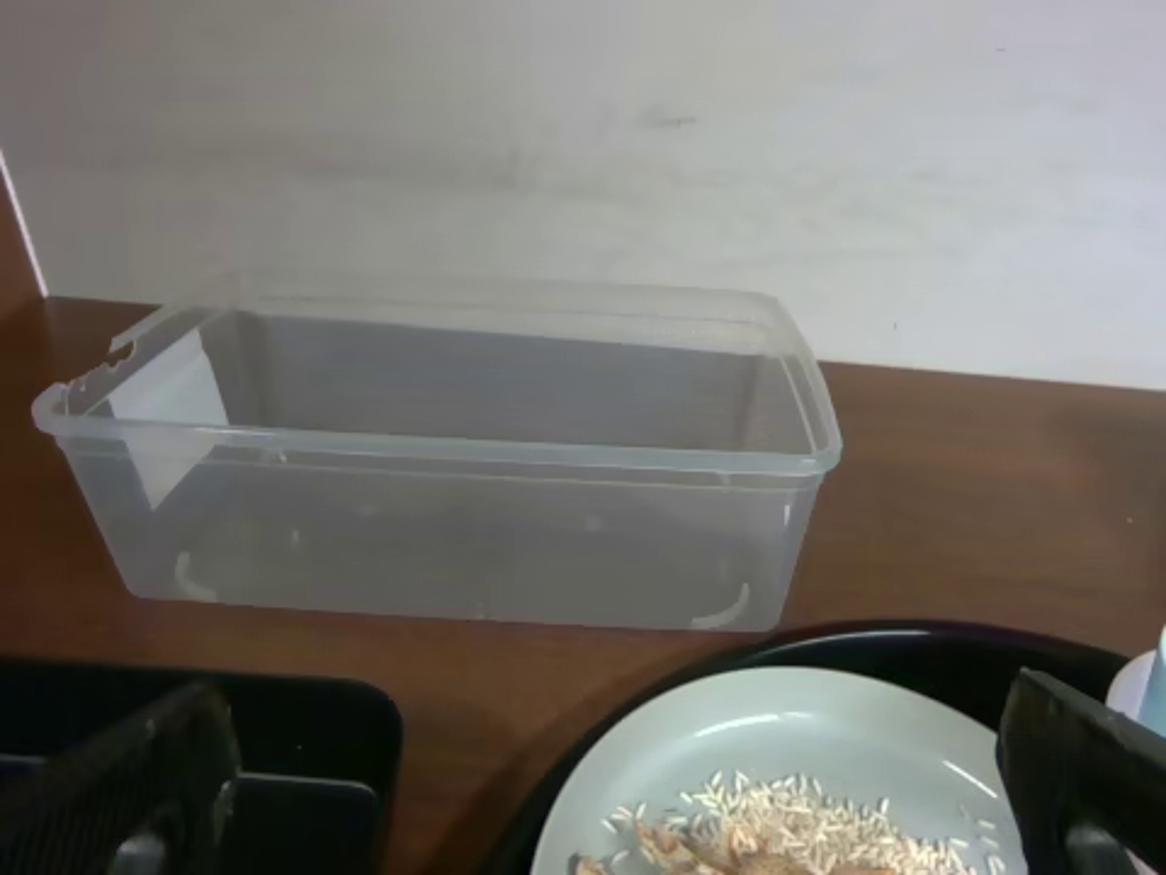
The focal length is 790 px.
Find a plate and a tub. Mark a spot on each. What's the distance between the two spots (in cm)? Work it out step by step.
Plate: pixel (819, 754), depth ≈ 28.6 cm
Tub: pixel (453, 463), depth ≈ 28.9 cm
Gap across the image ≈ 17.1 cm
Depth gap = 28.9 - 28.6 = 0.3 cm
Distance = √(gap across the image² + depth gap²) = √(17.1² + 0.3²) = 17.1 cm
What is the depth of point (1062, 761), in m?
0.083
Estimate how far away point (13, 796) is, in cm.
6.6
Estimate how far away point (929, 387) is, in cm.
58.8
